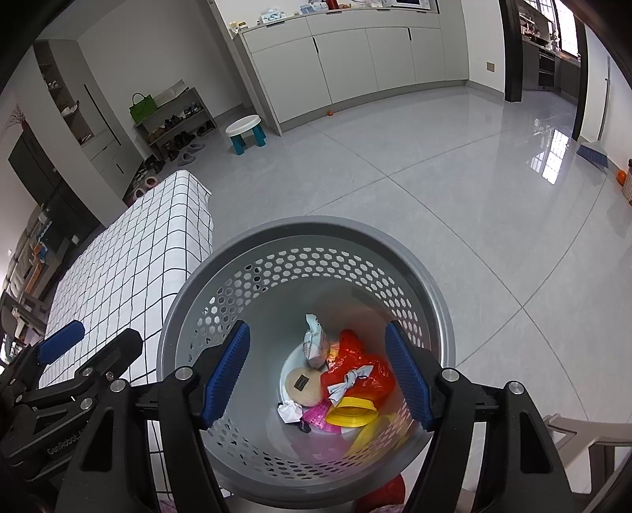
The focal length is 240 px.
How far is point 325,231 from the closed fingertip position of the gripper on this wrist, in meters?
0.135

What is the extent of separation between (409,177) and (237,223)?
79.1 centimetres

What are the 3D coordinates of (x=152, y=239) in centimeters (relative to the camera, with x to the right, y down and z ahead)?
(-30.3, -5.5, 36.9)

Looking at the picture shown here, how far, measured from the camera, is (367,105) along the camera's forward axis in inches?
59.61

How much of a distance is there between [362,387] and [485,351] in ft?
1.425

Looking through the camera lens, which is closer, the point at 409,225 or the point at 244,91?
the point at 409,225

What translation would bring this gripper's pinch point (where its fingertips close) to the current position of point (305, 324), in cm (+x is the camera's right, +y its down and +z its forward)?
(-2.0, 5.4, 26.1)

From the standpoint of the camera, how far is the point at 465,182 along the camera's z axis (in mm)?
845

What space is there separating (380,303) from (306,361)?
21.0 cm

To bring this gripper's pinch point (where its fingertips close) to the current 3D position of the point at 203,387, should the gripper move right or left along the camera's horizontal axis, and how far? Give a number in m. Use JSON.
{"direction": "left", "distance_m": 0.039}

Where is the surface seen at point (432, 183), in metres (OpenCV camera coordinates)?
(0.477, -0.356, 0.884)

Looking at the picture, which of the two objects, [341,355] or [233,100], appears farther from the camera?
[233,100]

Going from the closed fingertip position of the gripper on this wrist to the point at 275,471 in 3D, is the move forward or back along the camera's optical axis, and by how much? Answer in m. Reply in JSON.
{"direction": "forward", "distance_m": 0.025}

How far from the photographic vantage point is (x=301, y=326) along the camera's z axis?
0.390 meters

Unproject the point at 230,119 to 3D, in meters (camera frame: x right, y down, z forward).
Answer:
(-1.004, -1.745, 2.301)

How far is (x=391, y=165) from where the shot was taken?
1012 mm

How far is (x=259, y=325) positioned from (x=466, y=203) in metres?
0.861

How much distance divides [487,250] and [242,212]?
1044mm

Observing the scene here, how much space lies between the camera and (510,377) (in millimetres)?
435

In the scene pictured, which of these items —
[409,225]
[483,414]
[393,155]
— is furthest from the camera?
[393,155]

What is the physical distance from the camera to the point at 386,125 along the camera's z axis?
1258 millimetres

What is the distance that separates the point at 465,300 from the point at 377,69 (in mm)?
1740

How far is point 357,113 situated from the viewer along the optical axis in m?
1.456

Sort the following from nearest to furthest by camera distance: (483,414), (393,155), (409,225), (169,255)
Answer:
(483,414), (169,255), (409,225), (393,155)

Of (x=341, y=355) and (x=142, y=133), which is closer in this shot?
(x=341, y=355)

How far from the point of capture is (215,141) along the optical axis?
193.3 cm

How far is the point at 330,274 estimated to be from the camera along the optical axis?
11.69 inches
